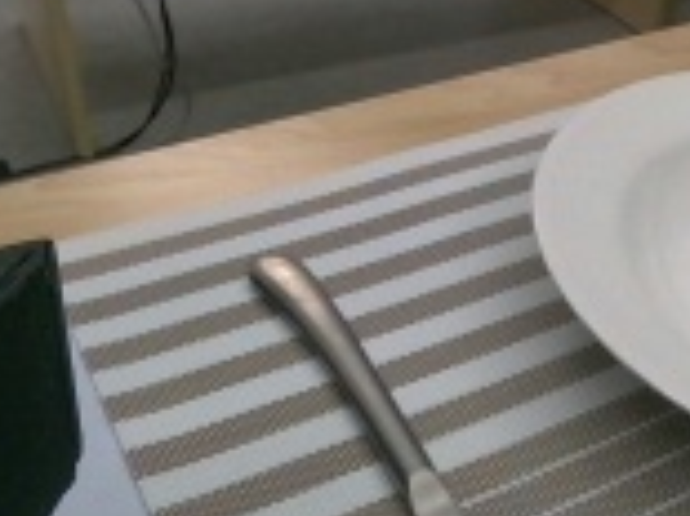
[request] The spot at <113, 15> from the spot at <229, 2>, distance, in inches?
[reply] 10 in.
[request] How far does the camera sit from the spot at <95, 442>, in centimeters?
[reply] 28 cm.
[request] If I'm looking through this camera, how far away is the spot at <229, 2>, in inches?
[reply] 86 in.
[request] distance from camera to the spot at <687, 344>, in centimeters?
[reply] 26 cm.
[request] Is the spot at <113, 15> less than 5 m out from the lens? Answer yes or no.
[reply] Yes.
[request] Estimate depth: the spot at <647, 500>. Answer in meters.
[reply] 0.26 m.
